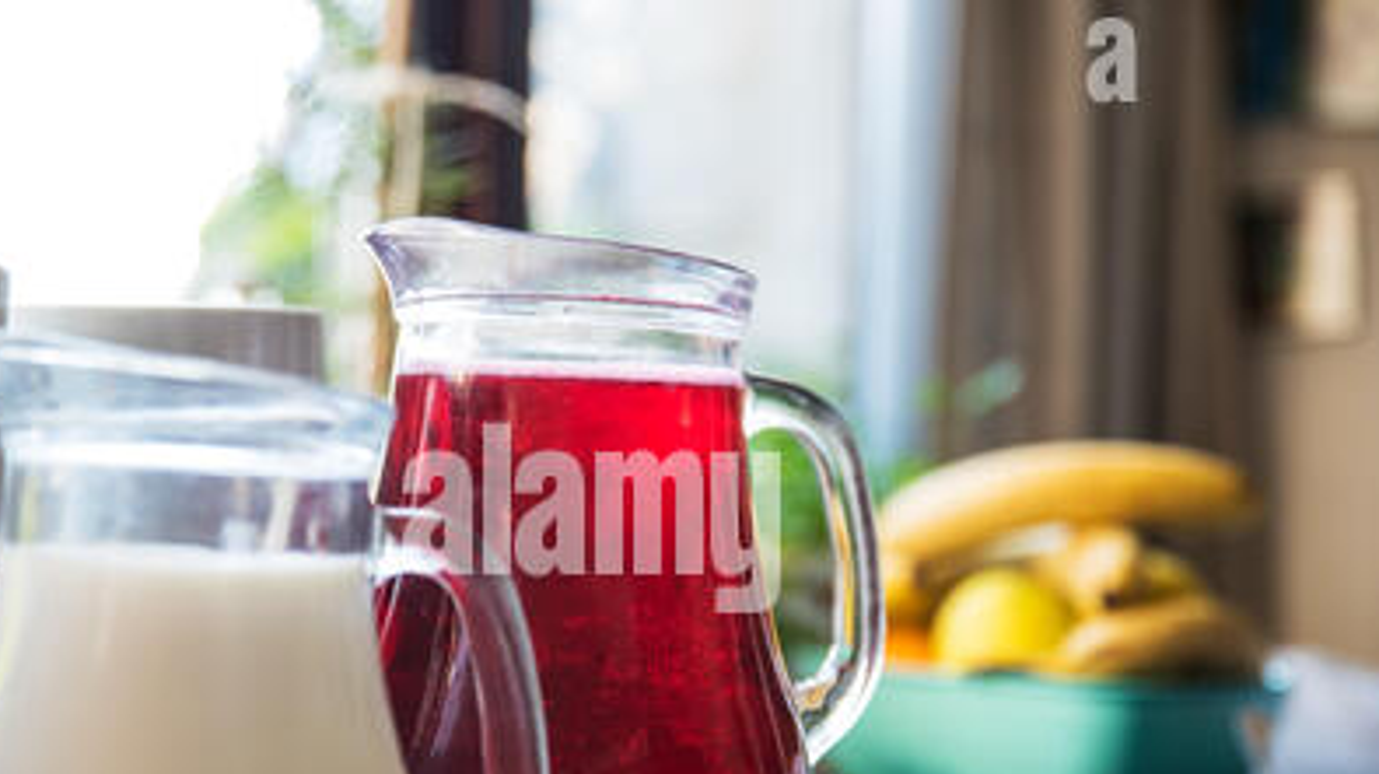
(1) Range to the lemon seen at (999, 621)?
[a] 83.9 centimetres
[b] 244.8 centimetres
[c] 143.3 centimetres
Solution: c
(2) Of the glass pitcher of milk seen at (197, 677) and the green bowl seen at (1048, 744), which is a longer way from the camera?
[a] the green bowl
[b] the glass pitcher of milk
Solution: a
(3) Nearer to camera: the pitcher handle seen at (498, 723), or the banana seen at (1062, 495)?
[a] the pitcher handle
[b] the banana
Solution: a
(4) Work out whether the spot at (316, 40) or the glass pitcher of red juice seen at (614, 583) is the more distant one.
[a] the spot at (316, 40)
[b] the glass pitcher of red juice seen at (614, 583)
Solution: a
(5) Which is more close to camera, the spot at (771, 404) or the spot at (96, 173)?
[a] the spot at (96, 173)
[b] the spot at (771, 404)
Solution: b
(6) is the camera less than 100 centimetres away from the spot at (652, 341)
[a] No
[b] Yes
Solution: b
